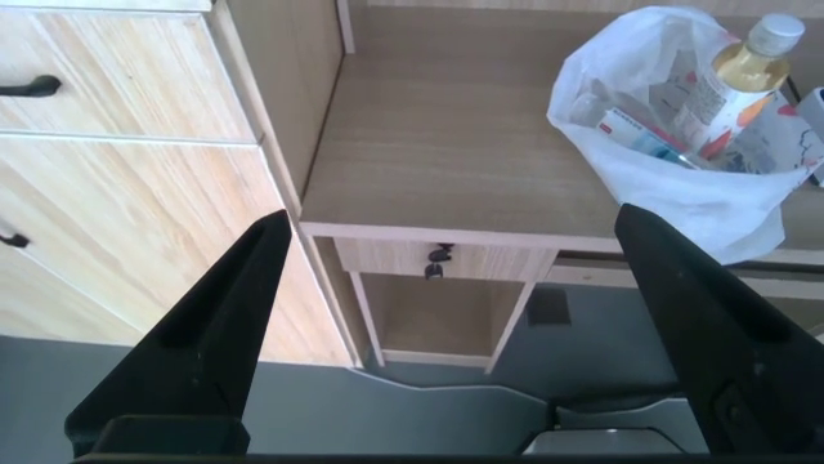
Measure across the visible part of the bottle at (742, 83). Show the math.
Physical size ≈ 7.3 cm
Endpoints: (715, 56), (765, 105)
Size in the image = √((765 − 715)² + (105 − 56)²) = 70 px
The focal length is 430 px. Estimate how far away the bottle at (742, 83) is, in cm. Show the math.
Distance = focal length × physical size ÷ size in the image = 430 × 7.3 ÷ 70 = 44.8 cm
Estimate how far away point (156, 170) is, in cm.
46.2
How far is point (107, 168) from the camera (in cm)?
46.4
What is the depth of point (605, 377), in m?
1.102
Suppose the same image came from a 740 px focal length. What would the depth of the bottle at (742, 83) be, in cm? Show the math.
Distance = focal length × physical size ÷ size in the image = 740 × 7.3 ÷ 70 = 77.2 cm
